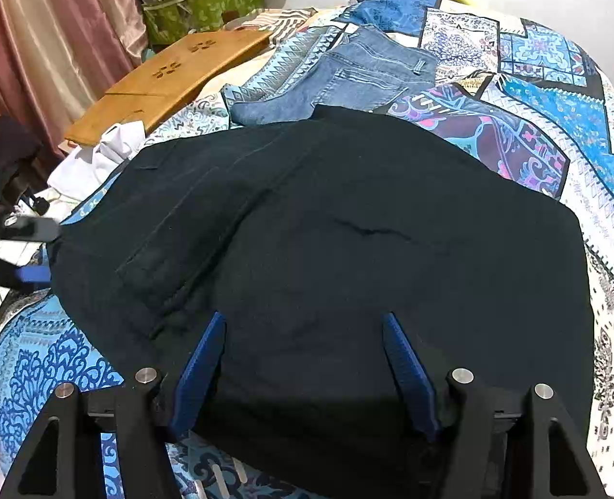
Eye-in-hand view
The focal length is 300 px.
Pixel (100, 68) is farther from the camera than pixel (439, 126) by 83.1 centimetres.
Between pixel (241, 412) and pixel (443, 71), the one lying at greater depth is pixel (443, 71).
Comparing pixel (239, 487) with pixel (530, 203), the nearer to the camera is pixel (239, 487).
From the lens, pixel (499, 247) is about 13.2 centimetres away.
